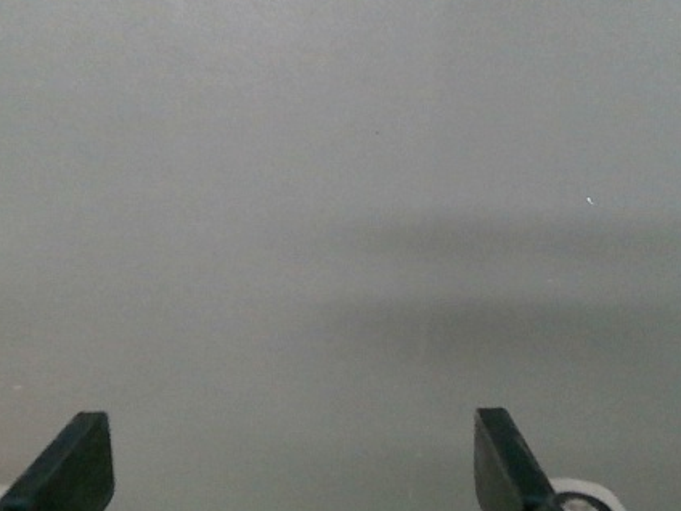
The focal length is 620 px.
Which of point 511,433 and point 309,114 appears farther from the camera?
point 309,114

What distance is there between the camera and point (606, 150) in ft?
1.696

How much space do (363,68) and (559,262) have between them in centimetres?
23.9

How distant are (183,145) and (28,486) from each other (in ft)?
1.407

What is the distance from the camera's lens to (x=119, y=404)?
0.595m

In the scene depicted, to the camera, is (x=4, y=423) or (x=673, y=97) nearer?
(x=673, y=97)

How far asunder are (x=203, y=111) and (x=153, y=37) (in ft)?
0.232

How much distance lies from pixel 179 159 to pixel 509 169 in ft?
0.919

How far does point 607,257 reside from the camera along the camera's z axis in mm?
546

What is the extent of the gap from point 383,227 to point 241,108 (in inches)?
6.16

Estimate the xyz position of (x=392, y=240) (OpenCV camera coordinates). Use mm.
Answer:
(45, -14, 543)

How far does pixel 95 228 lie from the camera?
0.542 meters

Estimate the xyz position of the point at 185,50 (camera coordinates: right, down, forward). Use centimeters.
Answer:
(-12.6, -16.7, 49.6)

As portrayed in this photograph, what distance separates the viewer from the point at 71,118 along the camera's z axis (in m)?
0.513

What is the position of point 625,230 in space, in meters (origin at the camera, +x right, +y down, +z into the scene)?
(0.246, -0.022, 0.538)

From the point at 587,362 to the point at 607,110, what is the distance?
22.8 cm

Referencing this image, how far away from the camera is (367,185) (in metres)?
0.528

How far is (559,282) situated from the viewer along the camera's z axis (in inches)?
21.77

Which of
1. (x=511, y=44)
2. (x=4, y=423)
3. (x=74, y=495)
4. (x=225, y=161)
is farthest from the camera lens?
(x=4, y=423)

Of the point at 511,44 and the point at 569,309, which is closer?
the point at 511,44

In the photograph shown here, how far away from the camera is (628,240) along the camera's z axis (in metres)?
0.541

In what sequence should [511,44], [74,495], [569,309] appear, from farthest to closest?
[569,309] → [511,44] → [74,495]

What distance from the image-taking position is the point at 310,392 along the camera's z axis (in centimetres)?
58.8
